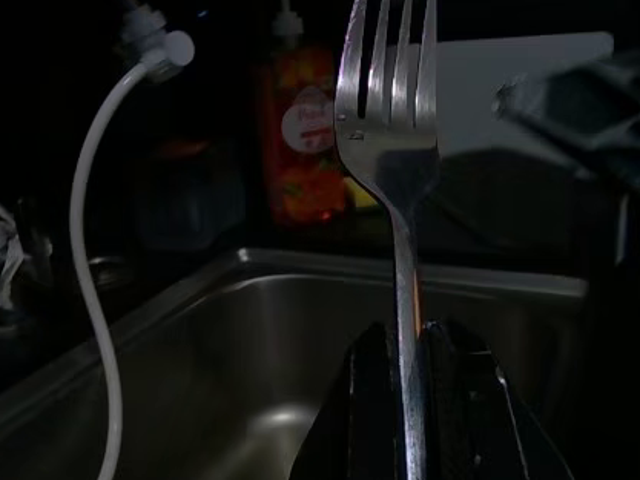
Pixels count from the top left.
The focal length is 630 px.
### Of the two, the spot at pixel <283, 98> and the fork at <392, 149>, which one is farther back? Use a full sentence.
When the spot at pixel <283, 98> and the fork at <392, 149> are compared by camera distance, the farther is the spot at pixel <283, 98>.

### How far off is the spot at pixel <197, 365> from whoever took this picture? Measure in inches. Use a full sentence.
The spot at pixel <197, 365> is at a depth of 24.4 inches.

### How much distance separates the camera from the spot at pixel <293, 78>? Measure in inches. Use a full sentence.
The z-distance from the camera to the spot at pixel <293, 78> is 26.3 inches.

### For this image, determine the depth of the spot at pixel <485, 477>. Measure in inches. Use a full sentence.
The picture puts the spot at pixel <485, 477> at a depth of 2.7 inches.

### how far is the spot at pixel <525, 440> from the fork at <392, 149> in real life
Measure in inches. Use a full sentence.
Taking depth into account, the fork at <392, 149> and the spot at pixel <525, 440> are 2.8 inches apart.

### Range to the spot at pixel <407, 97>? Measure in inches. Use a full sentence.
The camera is separated from the spot at pixel <407, 97> by 5.1 inches.

